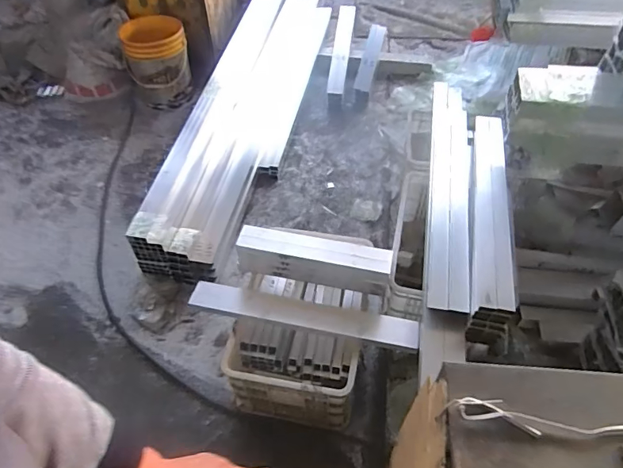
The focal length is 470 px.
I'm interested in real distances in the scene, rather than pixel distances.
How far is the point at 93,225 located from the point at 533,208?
1.694 m

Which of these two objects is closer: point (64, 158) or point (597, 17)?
point (597, 17)

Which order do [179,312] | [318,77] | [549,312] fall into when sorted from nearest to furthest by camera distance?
[549,312]
[179,312]
[318,77]

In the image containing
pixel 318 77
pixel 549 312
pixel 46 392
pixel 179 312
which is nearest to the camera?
pixel 46 392

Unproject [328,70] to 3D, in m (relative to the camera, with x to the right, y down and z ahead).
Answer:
(0.084, -0.809, 2.312)

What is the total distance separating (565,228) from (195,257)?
4.378 ft

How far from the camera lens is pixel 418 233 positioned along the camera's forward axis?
1647mm

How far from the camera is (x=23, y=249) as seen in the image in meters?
1.751

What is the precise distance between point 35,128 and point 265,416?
1.773 m

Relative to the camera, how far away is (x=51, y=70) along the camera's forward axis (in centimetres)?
246.3

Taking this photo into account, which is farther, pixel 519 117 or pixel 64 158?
pixel 64 158

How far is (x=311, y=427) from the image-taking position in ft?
4.253

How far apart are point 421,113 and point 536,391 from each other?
4.631 feet

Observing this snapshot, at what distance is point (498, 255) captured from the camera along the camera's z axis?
1191mm

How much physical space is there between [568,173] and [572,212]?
0.621 ft

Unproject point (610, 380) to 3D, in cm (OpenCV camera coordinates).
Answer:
(39.9, 19.5, 62.5)

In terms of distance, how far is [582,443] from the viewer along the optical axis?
1.907 feet

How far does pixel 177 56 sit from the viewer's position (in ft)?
6.961

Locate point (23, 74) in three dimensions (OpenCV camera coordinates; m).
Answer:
(-1.496, -0.825, 2.429)

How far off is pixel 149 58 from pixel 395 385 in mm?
1755

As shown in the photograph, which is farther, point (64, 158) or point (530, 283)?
point (64, 158)

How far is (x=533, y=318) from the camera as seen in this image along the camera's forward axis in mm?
1403

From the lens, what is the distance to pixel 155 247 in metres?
1.548
